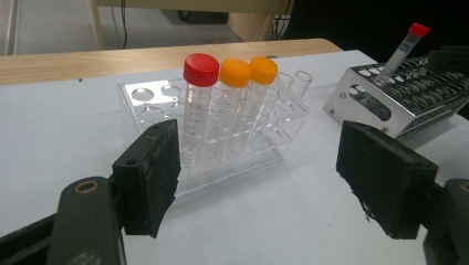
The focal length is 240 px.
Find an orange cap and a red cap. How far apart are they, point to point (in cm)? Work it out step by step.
Orange cap: at (235, 69), depth: about 15.5 cm
Red cap: at (200, 63), depth: about 14.1 cm
Gap across the image: about 2.0 cm
Depth gap = 15.5 - 14.1 = 1.4 cm
Straight-line distance = sqrt(gap across the image^2 + depth gap^2) = sqrt(2.0^2 + 1.4^2) = 2.4 cm
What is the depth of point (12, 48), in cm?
138.1
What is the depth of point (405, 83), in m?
0.325
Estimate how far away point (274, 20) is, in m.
1.831
